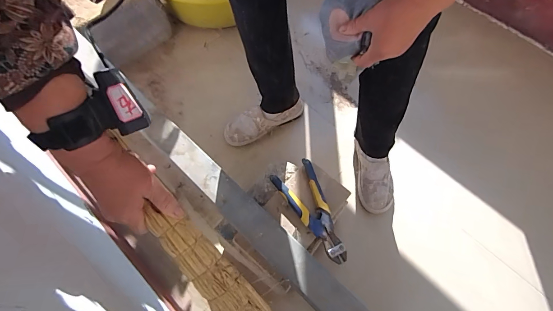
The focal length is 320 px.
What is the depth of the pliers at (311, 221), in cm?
61.7
